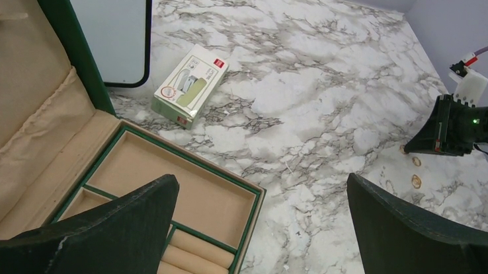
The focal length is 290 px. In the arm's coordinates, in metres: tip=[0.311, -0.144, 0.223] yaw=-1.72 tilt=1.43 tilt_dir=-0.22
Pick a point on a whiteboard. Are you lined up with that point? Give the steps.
Whiteboard: at (112, 5)
Spot straight below the gripper: (196, 240)
Offset right in the image: about -0.125 m
Offset up in the image: about 0.209 m
Image right, in the arm's axes = (cos(yaw), sin(yaw)) = (cos(-1.72), sin(-1.72)) = (-0.149, -0.989)
Image up, in the arm's axes = (-sin(yaw), cos(yaw)) = (0.989, -0.149)
Move = offset right * image right + offset up * image up = -0.125 * (-0.149, -0.989) + 0.209 * (0.989, -0.149) = (0.225, 0.092) m
New position = tip + move = (0.311, -0.144) + (0.225, 0.092) = (0.536, -0.052) m
Distance to move = sqrt(0.225^2 + 0.092^2) = 0.243 m
Lined up (within 0.02 m)? 0.243 >= 0.02, so no
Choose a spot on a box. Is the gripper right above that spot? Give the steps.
Box: at (182, 95)
Spot straight below the gripper: (196, 240)
Offset right in the image: about -0.037 m
Offset up in the image: about 0.171 m
Image right, in the arm's axes = (cos(yaw), sin(yaw)) = (cos(-1.72), sin(-1.72)) = (-0.149, -0.989)
Image up, in the arm's axes = (-sin(yaw), cos(yaw)) = (0.989, -0.149)
Move = offset right * image right + offset up * image up = -0.037 * (-0.149, -0.989) + 0.171 * (0.989, -0.149) = (0.175, 0.011) m
New position = tip + move = (0.311, -0.144) + (0.175, 0.011) = (0.486, -0.133) m
Distance to move = sqrt(0.175^2 + 0.011^2) = 0.175 m
Lined up (within 0.02 m)? 0.175 >= 0.02, so no
